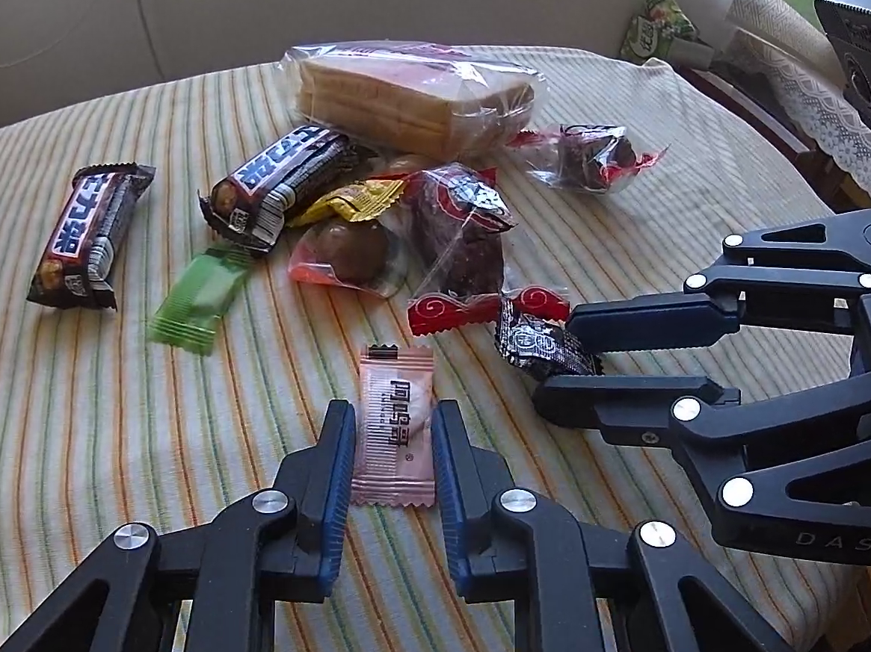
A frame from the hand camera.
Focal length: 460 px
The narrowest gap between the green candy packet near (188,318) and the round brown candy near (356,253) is 24 millimetres.
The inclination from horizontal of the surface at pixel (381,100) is 81°.
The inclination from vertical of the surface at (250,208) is 54°.
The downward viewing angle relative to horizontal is 51°.
